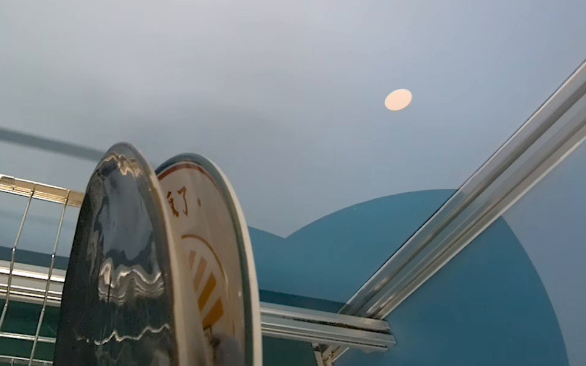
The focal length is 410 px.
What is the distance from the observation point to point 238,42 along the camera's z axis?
362 mm

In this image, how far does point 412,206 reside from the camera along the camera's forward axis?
0.58 meters

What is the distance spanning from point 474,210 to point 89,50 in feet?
1.56

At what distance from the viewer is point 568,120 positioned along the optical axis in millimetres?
505

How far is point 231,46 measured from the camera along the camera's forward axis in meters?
0.36

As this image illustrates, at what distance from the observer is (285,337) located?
0.63 m

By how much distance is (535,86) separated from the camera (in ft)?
1.62

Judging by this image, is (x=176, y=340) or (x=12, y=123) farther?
(x=12, y=123)

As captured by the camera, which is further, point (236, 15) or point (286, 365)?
point (286, 365)

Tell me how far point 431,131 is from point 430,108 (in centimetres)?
3.1

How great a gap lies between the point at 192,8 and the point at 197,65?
5.2 cm

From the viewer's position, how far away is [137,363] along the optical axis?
0.12m

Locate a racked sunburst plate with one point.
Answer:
[216, 252]

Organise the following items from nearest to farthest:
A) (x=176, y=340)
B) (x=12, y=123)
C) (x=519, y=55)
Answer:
(x=176, y=340), (x=12, y=123), (x=519, y=55)

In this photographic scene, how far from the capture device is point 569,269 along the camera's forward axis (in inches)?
19.98

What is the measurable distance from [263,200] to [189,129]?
14.1 centimetres

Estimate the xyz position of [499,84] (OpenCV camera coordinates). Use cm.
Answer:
(19.7, -9.6, 47.8)

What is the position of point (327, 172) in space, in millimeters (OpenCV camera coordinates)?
(34, -14, 508)
